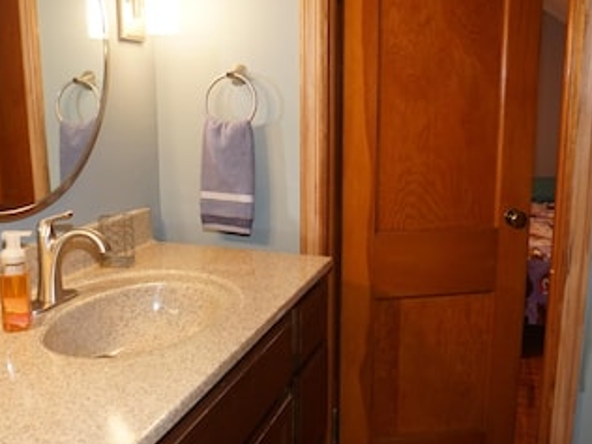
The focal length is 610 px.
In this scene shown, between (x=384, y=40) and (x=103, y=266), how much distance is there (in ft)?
3.45

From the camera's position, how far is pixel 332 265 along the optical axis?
181cm

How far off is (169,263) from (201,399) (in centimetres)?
72

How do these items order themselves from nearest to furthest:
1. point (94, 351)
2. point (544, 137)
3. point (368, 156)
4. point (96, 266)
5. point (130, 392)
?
1. point (130, 392)
2. point (94, 351)
3. point (96, 266)
4. point (368, 156)
5. point (544, 137)

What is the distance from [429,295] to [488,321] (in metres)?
0.22

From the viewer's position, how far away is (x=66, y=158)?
5.00 feet

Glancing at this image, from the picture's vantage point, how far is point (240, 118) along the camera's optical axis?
187cm

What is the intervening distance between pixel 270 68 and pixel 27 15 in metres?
0.70

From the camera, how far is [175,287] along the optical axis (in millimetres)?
1549

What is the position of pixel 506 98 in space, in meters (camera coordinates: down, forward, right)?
(-0.37, 1.91, 0.63)

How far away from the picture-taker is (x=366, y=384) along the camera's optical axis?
205 cm

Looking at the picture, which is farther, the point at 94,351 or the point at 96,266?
the point at 96,266

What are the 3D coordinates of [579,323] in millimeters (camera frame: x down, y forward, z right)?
(270, 1683, 750)

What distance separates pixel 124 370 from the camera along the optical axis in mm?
1003

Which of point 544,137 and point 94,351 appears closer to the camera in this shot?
point 94,351

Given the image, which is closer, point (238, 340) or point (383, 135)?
point (238, 340)

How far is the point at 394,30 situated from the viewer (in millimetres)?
1861

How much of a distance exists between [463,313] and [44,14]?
152cm

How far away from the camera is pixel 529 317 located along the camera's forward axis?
126 inches

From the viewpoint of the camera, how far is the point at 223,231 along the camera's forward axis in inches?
74.1

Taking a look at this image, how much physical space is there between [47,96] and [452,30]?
1.18m

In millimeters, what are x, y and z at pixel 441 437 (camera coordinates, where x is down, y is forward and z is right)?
(733, 2114, 489)

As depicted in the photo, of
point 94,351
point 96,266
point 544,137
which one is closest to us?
point 94,351
